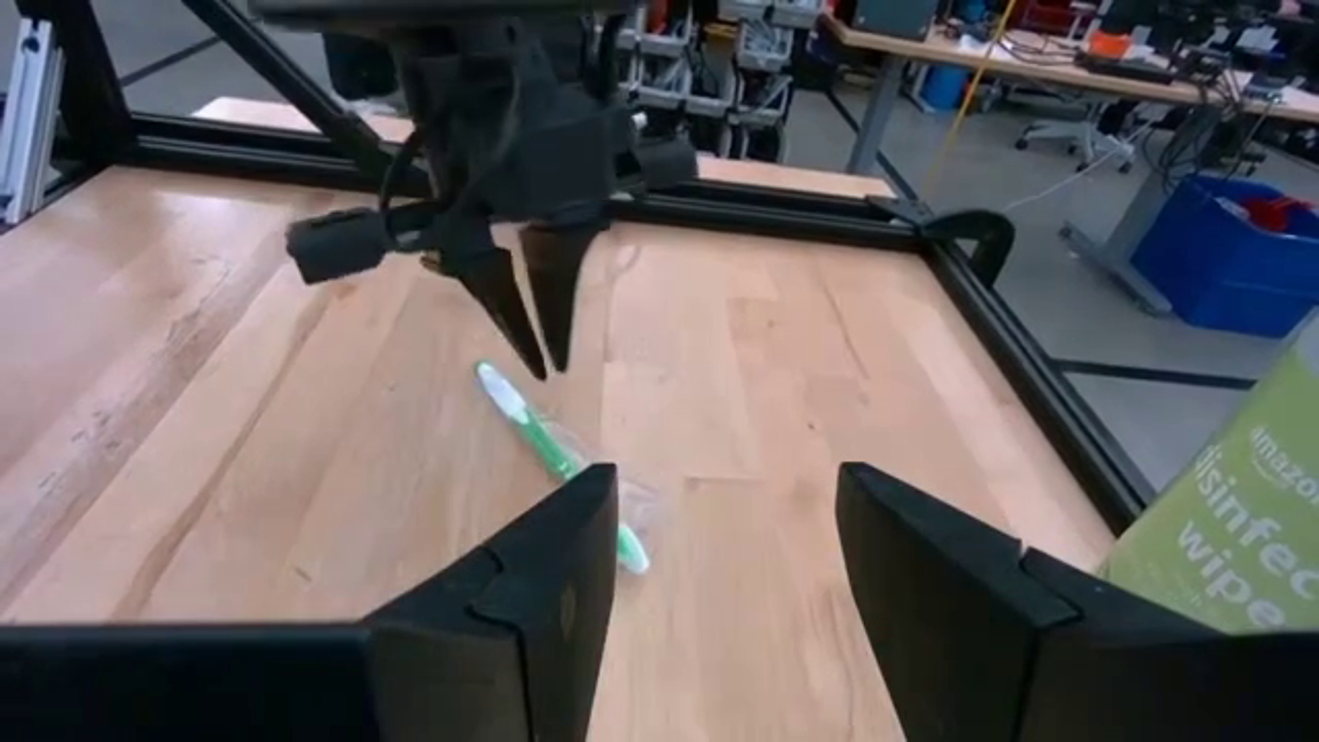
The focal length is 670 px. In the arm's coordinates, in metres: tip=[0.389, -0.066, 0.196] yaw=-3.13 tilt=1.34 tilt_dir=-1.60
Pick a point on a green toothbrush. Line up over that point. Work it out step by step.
Green toothbrush: pixel (532, 423)
Going straight down, the gripper lands: below the image
Gap right in the image ≈ -0.061 m
Gap up in the image ≈ 0.219 m
Image right, in the arm's axes = (cos(yaw), sin(yaw)) = (cos(-3.13), sin(-3.13)) = (-1.000, -0.012)
Image up, in the arm's axes = (-sin(yaw), cos(yaw)) = (0.012, -1.000)
Move = gap right × image right + gap up × image up = -0.061 × (-1.000, -0.012) + 0.219 × (0.012, -1.000) = (0.064, -0.218) m
New position = tip + move = (0.389, -0.066) + (0.064, -0.218) = (0.453, -0.284) m
Length of the move = √(0.064² + (-0.218)²) = 0.227 m
Lined up to begin with (within 0.02 m)? 0.227 ≥ 0.02, so no
